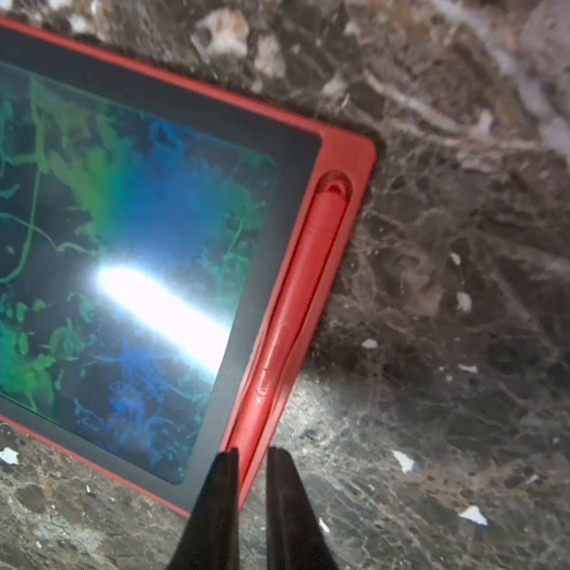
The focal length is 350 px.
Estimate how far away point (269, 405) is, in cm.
11.8
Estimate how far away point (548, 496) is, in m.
0.108
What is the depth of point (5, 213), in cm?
12.7
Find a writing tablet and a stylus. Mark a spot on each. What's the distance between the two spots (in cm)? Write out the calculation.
Writing tablet: at (71, 227), depth ≈ 12.2 cm
Stylus: at (328, 207), depth ≈ 10.0 cm
Gap in the image plane ≈ 8.5 cm
Depth gap = 12.2 − 10.0 = 2.2 cm
Total distance = √(gap in the image plane² + depth gap²) = √(8.5² + 2.2²) = 8.8 cm
